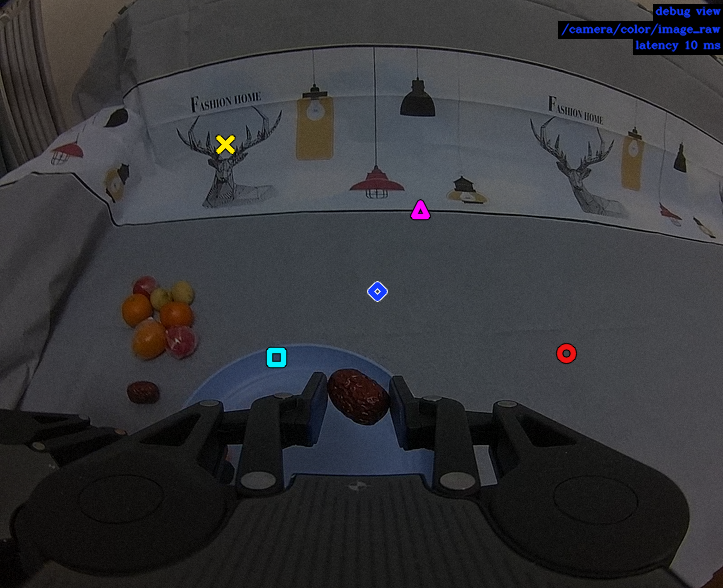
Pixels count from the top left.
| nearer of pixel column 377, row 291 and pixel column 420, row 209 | pixel column 377, row 291 |
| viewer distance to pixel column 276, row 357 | 27 cm |
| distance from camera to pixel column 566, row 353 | 28 cm |
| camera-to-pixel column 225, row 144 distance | 51 cm |
